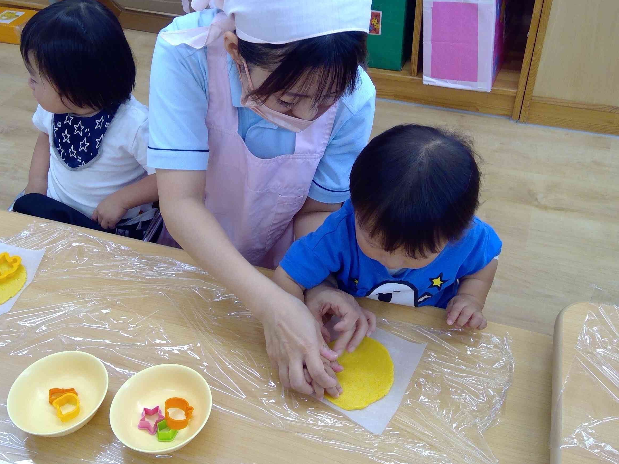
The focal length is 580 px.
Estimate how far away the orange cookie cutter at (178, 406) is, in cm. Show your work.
Opposite edges: (177, 397), (177, 430)
Actual span parallel to the image plane ≈ 3.6 cm
Span in the image = 430 − 397 = 33 px
Distance from the camera = focal length × actual span / span in the image = 580 × 3.6 / 33 = 63.3 cm
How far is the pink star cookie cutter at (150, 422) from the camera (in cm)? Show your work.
Opposite edges: (158, 405), (146, 430)
Actual span parallel to the image plane ≈ 3.1 cm
Span in the image = √((158 − 146)² + (430 − 405)²) = 28 px
Distance from the camera = focal length × actual span / span in the image = 580 × 3.1 / 28 = 64.2 cm
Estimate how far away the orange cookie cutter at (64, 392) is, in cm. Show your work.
Opposite edges: (48, 396), (77, 396)
Actual span parallel to the image plane ≈ 3.3 cm
Span in the image = 77 − 48 = 29 px
Distance from the camera = focal length × actual span / span in the image = 580 × 3.3 / 29 = 66.0 cm
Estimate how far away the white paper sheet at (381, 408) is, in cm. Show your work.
Opposite edges: (402, 337), (350, 419)
Actual span parallel to the image plane ≈ 11.4 cm
Span in the image = √((402 − 350)² + (419 − 337)²) = 97 px
Distance from the camera = focal length × actual span / span in the image = 580 × 11.4 / 97 = 68.2 cm
